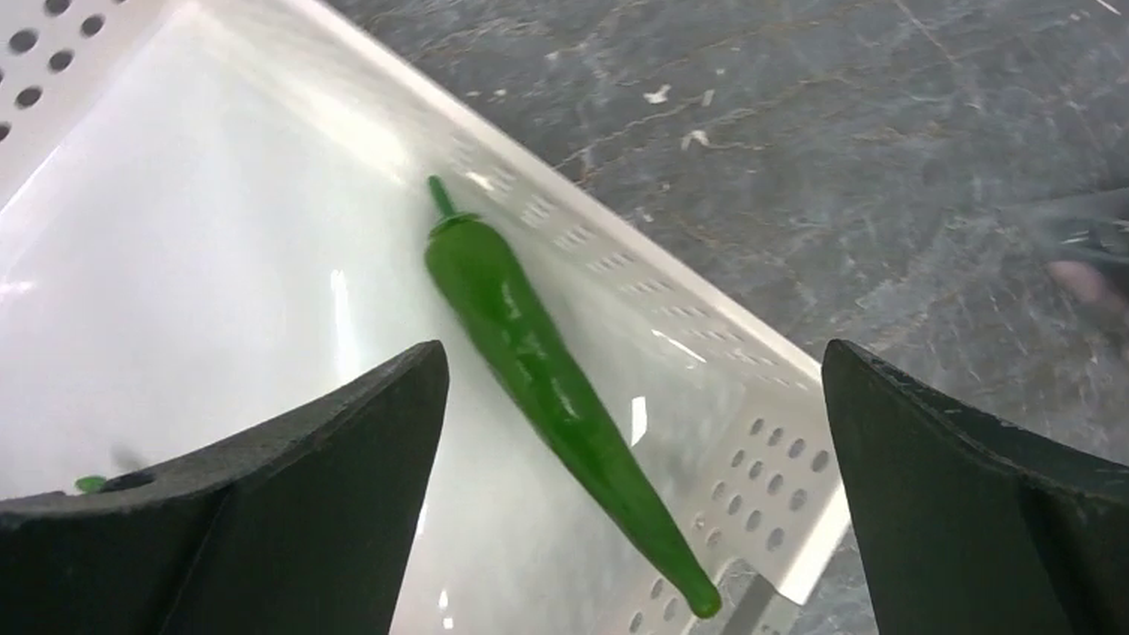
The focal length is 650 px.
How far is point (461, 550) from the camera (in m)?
0.25
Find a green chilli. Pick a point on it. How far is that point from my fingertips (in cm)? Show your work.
Where the fingertips would meet: pixel (635, 358), depth ≈ 14.9 cm
Green chilli: pixel (545, 381), depth ≈ 23.7 cm
Forward = object depth - fingertip depth = 23.7 - 14.9 = 8.8 cm
Right of the fingertips ≈ -3.4 cm
Down from the fingertips ≈ 1.9 cm
Straight-line distance = √(forward² + right² + down²) = √(8.8² + (-3.4)² + 1.9²) = 9.6 cm
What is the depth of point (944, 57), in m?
0.31
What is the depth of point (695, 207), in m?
0.28
